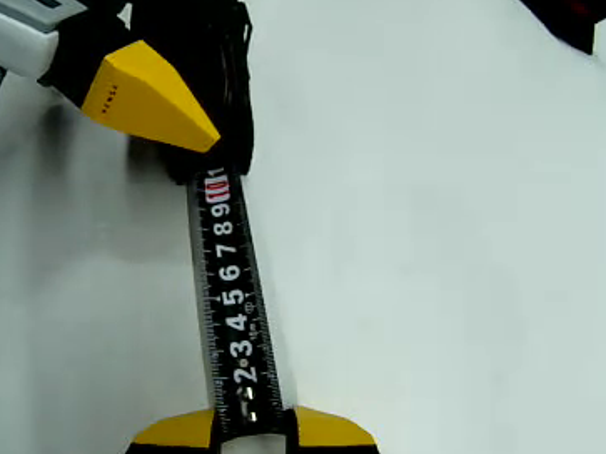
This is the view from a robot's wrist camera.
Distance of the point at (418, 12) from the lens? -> 25.8 cm.
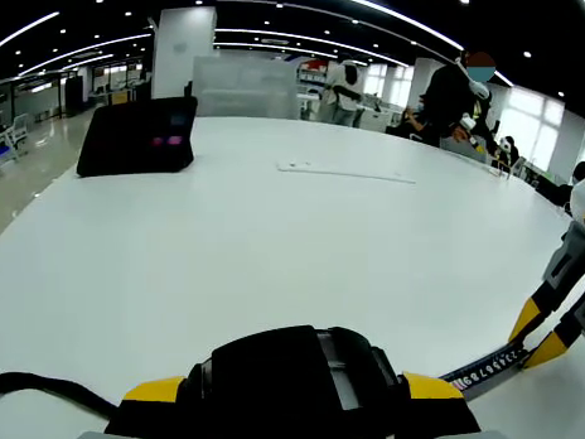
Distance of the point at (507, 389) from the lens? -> 13.2 cm.
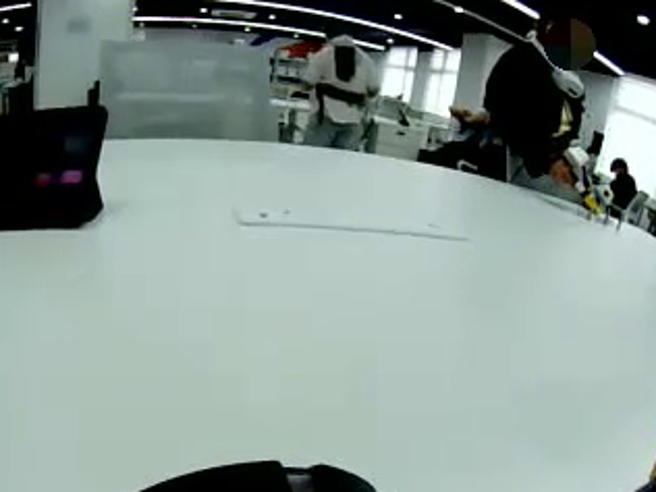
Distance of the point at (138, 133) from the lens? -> 101.1 cm.
